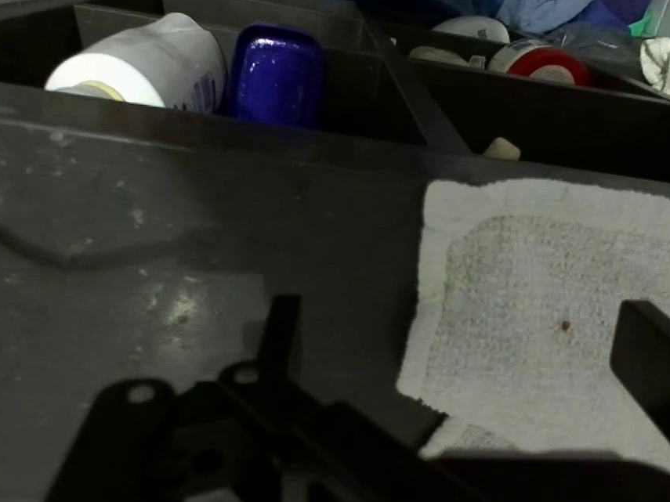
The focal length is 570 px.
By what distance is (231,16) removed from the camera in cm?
69.2

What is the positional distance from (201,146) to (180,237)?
0.109ft

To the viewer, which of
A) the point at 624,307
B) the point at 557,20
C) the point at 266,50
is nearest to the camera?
the point at 624,307

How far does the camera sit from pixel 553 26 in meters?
0.976

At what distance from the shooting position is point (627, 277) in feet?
0.663

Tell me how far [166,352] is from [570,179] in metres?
0.168

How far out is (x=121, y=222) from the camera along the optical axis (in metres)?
0.197

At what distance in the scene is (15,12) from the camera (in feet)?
1.217

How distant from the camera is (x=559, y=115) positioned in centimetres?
49.4

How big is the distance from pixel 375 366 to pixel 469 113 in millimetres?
327

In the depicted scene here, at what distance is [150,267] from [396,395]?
10.7 centimetres

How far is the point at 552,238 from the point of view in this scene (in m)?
0.196

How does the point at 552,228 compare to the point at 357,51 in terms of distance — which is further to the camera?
the point at 357,51

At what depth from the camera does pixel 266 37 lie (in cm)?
44.8

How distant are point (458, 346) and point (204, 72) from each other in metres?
0.275

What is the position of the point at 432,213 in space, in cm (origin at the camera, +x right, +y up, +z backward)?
(3.3, 1.3, -19.3)

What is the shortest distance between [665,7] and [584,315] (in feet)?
3.170

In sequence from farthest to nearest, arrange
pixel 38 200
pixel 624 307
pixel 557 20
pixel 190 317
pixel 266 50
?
pixel 557 20, pixel 266 50, pixel 190 317, pixel 38 200, pixel 624 307

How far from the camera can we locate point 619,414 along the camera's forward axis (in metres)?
0.224

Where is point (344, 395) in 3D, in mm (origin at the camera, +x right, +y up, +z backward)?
(4, -59, -232)

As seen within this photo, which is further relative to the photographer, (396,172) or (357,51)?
(357,51)

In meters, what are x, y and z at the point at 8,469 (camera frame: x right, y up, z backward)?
(-0.138, -0.093, -0.248)

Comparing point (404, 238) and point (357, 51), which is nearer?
point (404, 238)
